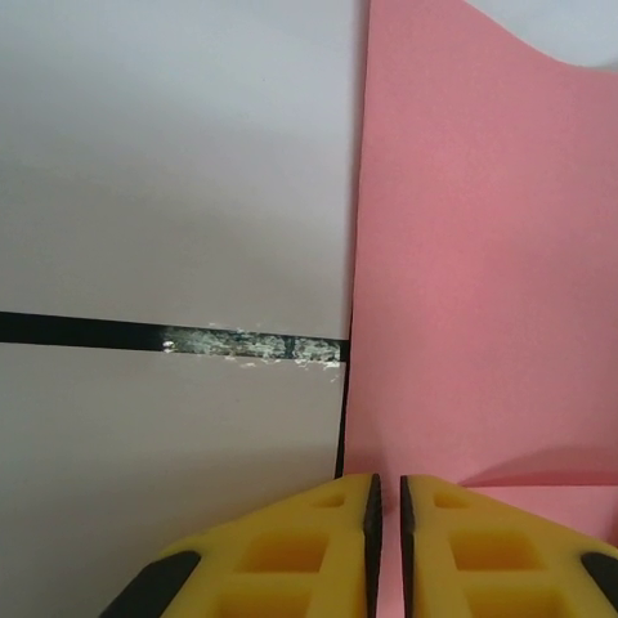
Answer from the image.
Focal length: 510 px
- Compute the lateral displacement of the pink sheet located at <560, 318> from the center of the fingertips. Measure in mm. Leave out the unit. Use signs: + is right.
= 41
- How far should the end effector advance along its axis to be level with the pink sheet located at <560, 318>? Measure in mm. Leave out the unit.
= 40
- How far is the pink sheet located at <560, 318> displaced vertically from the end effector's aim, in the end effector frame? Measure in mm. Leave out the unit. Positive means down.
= -17
